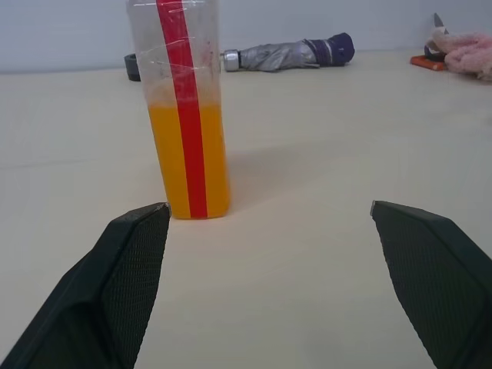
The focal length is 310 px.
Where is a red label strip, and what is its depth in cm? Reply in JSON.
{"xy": [171, 11], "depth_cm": 15.2}
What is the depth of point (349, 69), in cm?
56.1
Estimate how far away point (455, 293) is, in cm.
6.5
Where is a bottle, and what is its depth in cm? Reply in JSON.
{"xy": [174, 32], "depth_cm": 15.7}
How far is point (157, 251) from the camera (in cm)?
9.1
